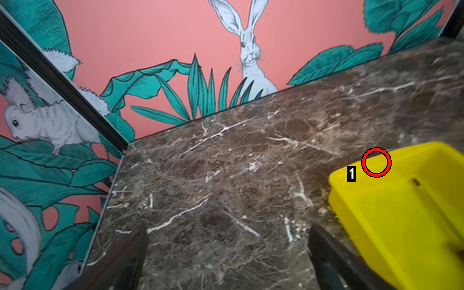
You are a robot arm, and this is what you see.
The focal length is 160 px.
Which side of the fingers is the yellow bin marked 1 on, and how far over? 0.235 m to the right.
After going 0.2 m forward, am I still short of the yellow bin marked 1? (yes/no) No.
